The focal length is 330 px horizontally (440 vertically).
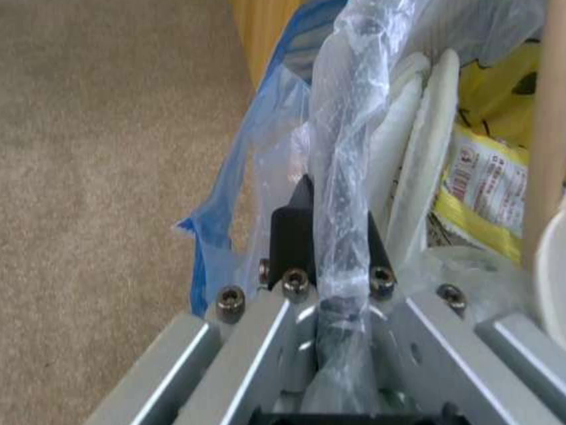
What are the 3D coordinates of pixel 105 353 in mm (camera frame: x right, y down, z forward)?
(-222, 131, 406)

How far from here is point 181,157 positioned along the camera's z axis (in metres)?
0.56

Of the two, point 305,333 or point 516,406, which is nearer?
point 516,406

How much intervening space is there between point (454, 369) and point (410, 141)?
0.11 meters

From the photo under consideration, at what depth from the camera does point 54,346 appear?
15.69 inches

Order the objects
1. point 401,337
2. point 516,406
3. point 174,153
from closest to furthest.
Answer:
1. point 516,406
2. point 401,337
3. point 174,153

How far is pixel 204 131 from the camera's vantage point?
23.31 inches

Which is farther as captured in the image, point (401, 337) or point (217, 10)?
point (217, 10)

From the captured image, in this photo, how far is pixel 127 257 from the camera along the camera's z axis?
1.524ft

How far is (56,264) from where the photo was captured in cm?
44.1

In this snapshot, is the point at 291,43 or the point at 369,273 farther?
the point at 291,43

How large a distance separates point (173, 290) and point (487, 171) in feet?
1.30

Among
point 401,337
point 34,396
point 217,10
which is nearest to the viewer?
point 401,337

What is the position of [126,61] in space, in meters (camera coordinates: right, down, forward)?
(-0.308, -0.223, 0.634)

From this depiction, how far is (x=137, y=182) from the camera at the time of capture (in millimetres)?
520

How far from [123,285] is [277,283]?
408 mm

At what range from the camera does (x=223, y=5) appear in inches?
30.50

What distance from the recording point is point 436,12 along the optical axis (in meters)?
0.15

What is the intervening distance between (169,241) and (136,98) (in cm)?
24.2

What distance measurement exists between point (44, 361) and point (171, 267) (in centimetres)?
16.7

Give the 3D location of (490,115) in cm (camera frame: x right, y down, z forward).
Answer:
(12.4, -4.3, 19.1)

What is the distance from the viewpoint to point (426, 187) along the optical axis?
0.503ft

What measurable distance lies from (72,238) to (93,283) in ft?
0.21
